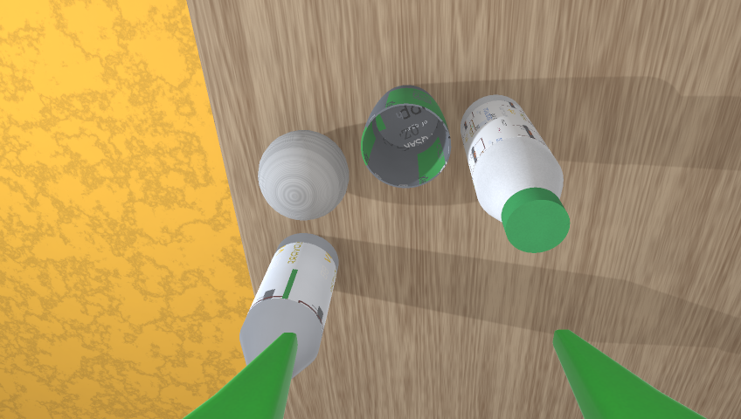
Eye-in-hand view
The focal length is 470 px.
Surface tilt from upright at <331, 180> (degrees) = 40 deg
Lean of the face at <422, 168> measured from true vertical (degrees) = 3 deg
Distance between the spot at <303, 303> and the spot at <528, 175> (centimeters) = 18.4 cm
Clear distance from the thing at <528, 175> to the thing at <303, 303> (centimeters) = 14.6 cm
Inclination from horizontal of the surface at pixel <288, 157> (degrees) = 48 deg
